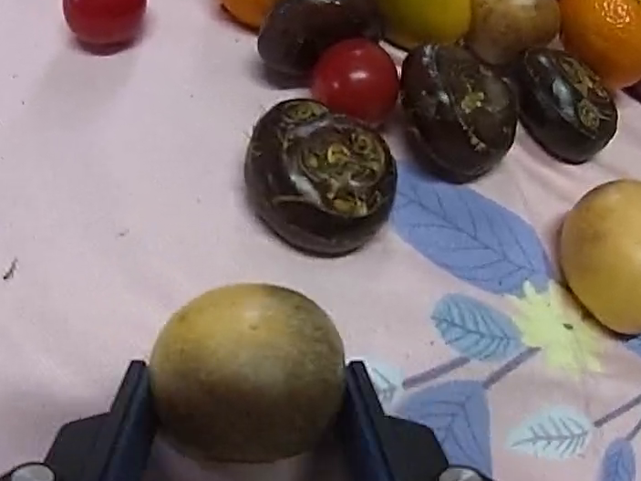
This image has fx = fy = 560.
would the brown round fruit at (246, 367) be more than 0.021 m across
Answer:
Yes
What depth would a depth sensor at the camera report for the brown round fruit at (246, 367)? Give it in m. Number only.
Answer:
0.104
